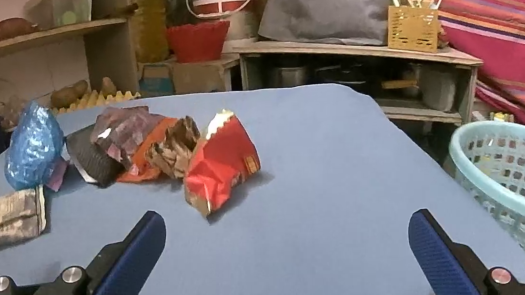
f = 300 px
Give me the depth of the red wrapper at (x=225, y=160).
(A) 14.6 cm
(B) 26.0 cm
(B)

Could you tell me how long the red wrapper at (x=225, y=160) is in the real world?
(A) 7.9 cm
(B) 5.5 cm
(A)

